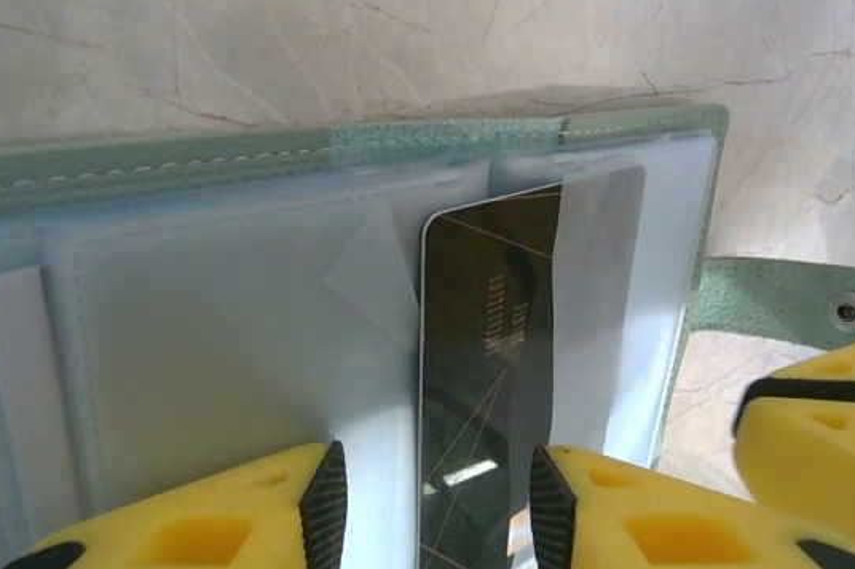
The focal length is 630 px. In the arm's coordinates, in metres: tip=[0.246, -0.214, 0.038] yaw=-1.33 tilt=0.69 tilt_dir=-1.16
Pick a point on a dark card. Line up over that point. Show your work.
Dark card: at (484, 337)
Where the gripper would land: (375, 425)
Gap right in the image ~ 0.024 m
Gap up in the image ~ 0.009 m
Image right, in the arm's axes = (cos(yaw), sin(yaw)) = (cos(-1.33), sin(-1.33)) = (0.238, -0.971)
Image up, in the arm's axes = (-sin(yaw), cos(yaw)) = (0.971, 0.238)
Move = gap right * image right + gap up * image up = 0.024 * (0.238, -0.971) + 0.009 * (0.971, 0.238) = (0.014, -0.021) m
Goal = tip + move = (0.246, -0.214) + (0.014, -0.021) = (0.260, -0.235) m
Length of the move = sqrt(0.014**2 + (-0.021)**2) = 0.025 m
Lined up to begin with (within 0.02 m)? 0.025 >= 0.02, so no
